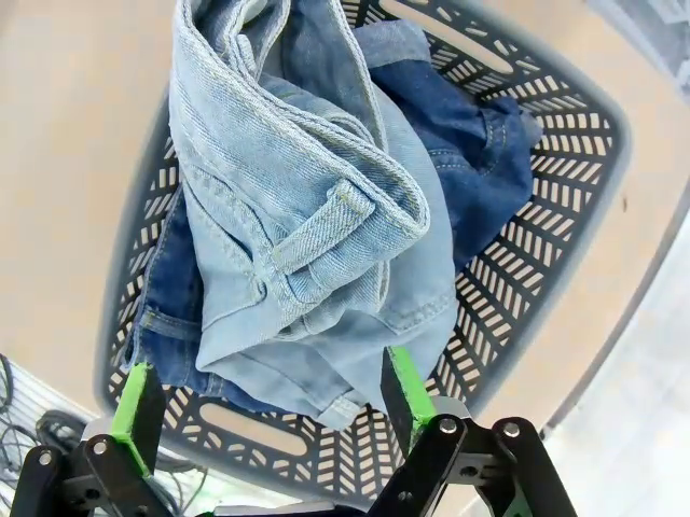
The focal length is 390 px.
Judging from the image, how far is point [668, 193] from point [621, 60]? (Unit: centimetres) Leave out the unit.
14.2
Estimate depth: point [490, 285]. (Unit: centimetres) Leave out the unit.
25.0
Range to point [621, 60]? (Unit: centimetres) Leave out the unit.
25.5
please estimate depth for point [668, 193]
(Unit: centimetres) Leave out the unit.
29.4
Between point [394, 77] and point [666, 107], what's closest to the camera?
point [394, 77]
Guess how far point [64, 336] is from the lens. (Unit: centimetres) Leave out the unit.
33.5
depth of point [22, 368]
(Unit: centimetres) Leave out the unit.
35.3
